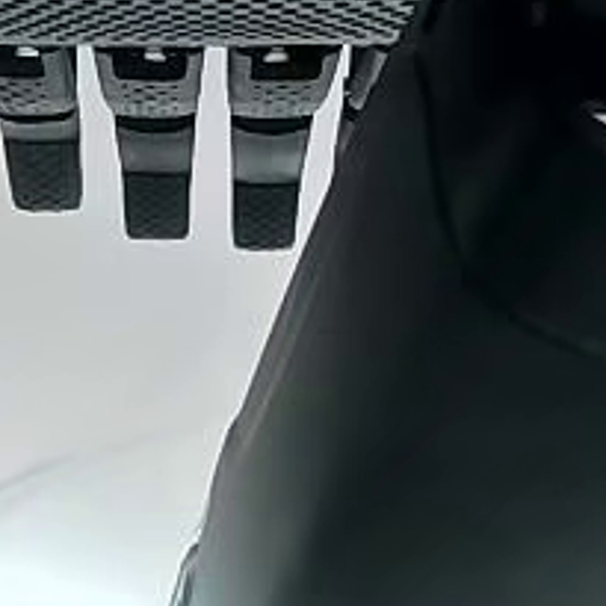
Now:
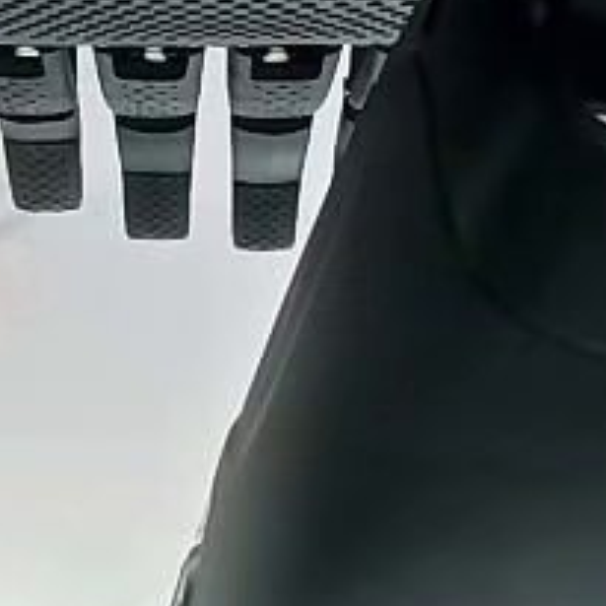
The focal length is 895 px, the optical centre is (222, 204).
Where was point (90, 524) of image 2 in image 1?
[154, 344]
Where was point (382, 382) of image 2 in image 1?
on the gripper
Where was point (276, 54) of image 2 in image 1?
on the gripper
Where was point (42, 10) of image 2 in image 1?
on the gripper
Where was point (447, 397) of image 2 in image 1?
on the gripper
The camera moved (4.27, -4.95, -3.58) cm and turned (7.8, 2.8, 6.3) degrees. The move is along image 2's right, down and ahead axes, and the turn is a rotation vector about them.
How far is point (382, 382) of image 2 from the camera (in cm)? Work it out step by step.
Same point in image 1: it moves with the camera, so can't triangulate
Depth ≈ 6.4 cm
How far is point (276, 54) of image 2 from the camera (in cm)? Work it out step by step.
Same point in image 1: it moves with the camera, so can't triangulate
Depth ≈ 15.3 cm
